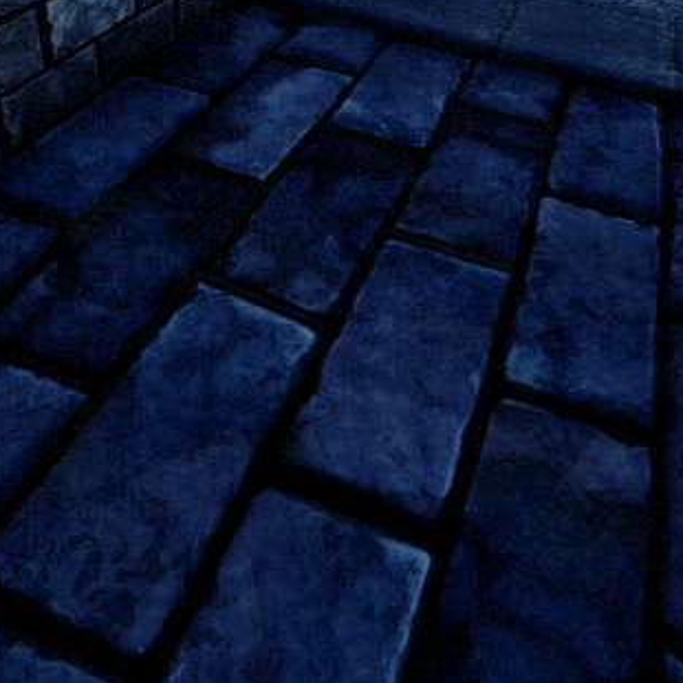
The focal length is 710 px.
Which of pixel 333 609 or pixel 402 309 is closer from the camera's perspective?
pixel 333 609

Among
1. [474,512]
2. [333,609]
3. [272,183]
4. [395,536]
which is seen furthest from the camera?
[272,183]

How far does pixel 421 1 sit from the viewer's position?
2279 millimetres

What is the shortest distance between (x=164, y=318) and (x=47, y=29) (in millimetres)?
779

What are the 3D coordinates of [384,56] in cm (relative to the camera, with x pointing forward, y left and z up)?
(208, -13, 88)

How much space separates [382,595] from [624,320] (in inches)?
29.3

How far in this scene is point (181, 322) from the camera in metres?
1.24

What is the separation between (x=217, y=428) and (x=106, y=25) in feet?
3.80

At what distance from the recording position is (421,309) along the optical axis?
1.35 m

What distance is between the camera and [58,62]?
1.55m

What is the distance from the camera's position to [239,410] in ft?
3.73

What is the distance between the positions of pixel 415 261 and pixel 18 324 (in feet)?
2.50

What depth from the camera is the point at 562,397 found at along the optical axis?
1.27m

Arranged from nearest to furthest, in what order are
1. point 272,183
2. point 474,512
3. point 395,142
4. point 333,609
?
point 333,609
point 474,512
point 272,183
point 395,142

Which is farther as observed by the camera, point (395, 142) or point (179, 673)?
point (395, 142)

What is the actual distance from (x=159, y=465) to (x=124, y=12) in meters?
1.27

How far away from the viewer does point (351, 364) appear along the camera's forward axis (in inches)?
48.7

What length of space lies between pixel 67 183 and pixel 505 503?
42.6 inches

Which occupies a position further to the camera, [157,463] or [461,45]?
[461,45]

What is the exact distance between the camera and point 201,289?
4.26ft

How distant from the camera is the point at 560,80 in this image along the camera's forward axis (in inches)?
83.1

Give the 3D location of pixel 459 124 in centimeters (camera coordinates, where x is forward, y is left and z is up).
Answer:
(189, -32, 60)

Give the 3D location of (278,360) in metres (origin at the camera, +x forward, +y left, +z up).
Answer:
(1.21, 0.11, -0.03)
